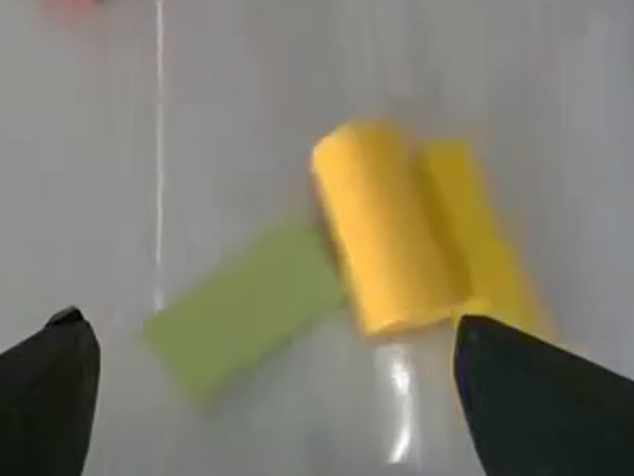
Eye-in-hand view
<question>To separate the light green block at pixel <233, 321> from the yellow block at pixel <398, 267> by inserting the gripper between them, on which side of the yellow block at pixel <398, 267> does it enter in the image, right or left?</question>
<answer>left</answer>
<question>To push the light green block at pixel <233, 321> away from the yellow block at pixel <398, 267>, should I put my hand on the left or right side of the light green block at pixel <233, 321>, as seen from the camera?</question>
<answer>right</answer>
